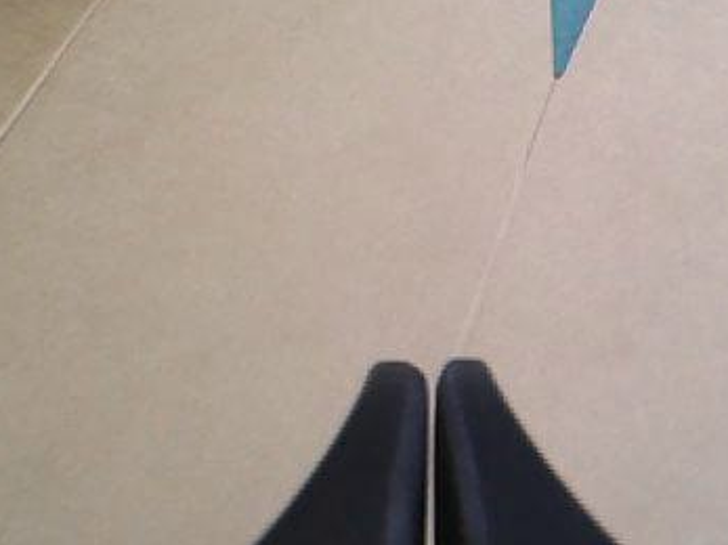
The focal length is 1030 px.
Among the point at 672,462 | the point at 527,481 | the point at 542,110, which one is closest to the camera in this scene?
the point at 527,481

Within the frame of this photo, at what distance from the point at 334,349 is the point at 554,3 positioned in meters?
0.179

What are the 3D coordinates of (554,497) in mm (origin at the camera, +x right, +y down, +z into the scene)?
(16, 19, 90)

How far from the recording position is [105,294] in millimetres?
345

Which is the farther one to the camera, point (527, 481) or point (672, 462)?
point (672, 462)

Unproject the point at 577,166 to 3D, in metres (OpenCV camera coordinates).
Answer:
(0.078, -0.038, 0.373)

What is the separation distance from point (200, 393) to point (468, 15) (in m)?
0.187

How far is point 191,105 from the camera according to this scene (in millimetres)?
386

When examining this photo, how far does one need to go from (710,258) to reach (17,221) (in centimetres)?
23.7

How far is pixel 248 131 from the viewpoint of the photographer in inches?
14.98

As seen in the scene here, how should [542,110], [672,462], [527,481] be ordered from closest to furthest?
[527,481] → [672,462] → [542,110]

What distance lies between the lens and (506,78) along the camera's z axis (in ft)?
1.292

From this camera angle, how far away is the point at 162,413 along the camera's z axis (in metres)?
0.324

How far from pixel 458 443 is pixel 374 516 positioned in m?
0.015

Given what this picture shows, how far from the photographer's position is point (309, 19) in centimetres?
40.9

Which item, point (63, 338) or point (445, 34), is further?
point (445, 34)

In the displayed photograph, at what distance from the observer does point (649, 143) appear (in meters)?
0.379

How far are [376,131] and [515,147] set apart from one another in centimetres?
5.2

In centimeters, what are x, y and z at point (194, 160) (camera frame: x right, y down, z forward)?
(-6.1, -4.0, 37.3)

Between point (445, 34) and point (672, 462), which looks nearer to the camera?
point (672, 462)

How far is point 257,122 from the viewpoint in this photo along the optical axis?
1.254 feet

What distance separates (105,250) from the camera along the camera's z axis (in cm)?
35.4

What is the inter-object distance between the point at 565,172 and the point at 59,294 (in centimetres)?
17.9
